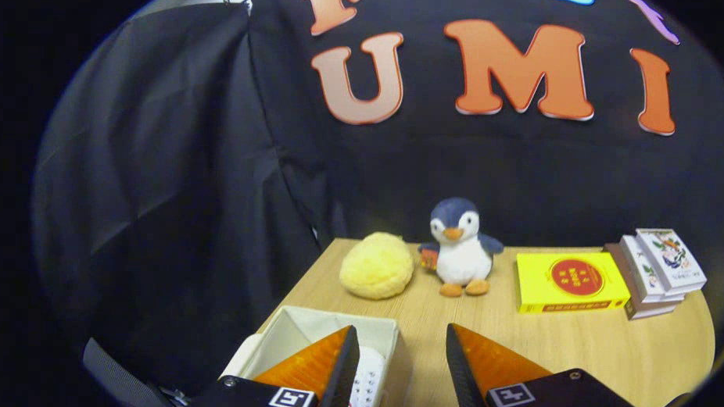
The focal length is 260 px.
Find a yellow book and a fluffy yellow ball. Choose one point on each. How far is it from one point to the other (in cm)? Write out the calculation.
Yellow book: at (569, 282), depth ≈ 44.8 cm
Fluffy yellow ball: at (375, 272), depth ≈ 50.2 cm
Offset across the image ≈ 41.1 cm
Depth offset = 50.2 - 44.8 = 5.4 cm
Straight-line distance = √(offset across the image² + depth offset²) = √(41.1² + 5.4²) = 41.5 cm
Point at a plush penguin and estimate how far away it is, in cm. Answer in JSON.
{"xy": [465, 248], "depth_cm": 50.4}
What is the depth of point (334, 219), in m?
1.05
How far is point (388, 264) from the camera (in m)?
0.51
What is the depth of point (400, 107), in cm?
64.8
